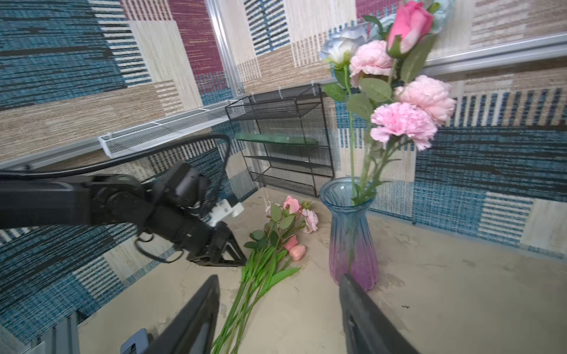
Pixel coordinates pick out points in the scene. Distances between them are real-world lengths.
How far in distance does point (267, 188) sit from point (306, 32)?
1.937 feet

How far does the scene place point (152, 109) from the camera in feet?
2.111

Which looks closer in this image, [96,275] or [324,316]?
[324,316]

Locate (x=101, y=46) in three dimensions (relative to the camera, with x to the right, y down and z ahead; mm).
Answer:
(-484, -326, 537)

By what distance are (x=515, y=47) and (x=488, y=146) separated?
0.594ft

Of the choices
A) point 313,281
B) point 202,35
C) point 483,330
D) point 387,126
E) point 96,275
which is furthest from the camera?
point 202,35

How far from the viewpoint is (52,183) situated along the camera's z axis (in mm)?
254

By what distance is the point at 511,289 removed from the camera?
1.243 ft

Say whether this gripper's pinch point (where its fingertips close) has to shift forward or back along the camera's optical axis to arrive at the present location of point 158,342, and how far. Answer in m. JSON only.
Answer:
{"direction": "back", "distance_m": 0.036}

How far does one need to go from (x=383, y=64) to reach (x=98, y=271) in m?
0.876

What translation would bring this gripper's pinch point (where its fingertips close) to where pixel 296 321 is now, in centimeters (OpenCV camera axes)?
(3.3, 23.4, 32.2)

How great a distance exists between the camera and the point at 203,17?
28.30 inches

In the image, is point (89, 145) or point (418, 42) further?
point (89, 145)

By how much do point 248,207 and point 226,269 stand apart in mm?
288

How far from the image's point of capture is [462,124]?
43.8 cm

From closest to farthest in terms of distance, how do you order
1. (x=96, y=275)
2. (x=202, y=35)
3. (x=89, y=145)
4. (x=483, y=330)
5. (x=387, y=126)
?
(x=387, y=126), (x=483, y=330), (x=89, y=145), (x=96, y=275), (x=202, y=35)

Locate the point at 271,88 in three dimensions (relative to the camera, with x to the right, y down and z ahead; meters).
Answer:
(-0.034, -0.301, 0.740)

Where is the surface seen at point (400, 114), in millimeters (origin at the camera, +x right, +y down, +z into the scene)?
(152, -71, 252)

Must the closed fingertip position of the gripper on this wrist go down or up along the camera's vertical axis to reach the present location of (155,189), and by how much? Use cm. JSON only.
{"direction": "up", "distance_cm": 2.9}

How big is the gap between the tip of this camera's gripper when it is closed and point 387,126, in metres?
0.237

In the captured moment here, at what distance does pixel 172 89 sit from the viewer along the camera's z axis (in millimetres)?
677

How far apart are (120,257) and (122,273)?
0.054 meters

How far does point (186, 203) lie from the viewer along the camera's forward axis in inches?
13.83

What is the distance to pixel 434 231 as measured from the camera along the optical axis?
1.739 feet

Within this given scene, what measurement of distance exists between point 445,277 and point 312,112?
0.519 meters

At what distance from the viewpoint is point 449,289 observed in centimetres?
40.2

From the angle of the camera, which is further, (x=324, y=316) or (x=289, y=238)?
(x=289, y=238)
